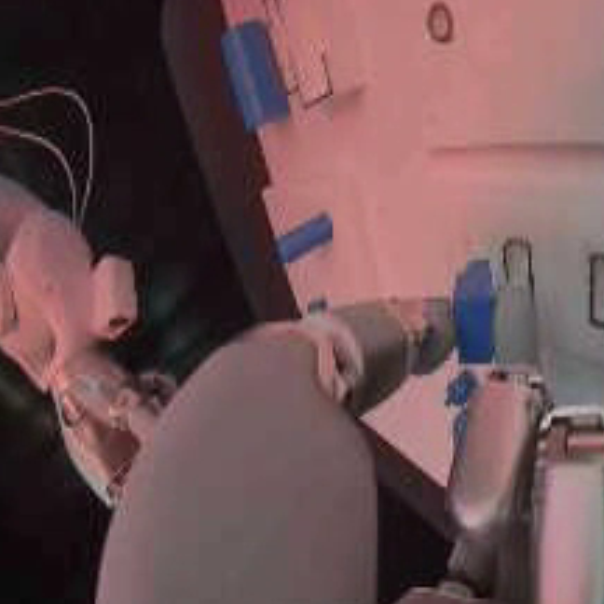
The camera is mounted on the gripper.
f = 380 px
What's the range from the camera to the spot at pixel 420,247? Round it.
19 centimetres.
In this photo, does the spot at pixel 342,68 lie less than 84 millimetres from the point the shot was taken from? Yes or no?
No
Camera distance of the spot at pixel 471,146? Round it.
Estimated at 14 centimetres.
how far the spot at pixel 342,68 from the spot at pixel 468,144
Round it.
Just about 8 centimetres.
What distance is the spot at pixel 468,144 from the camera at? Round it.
Estimated at 13 centimetres.
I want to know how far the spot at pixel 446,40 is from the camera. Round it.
Roughly 13 centimetres from the viewpoint.
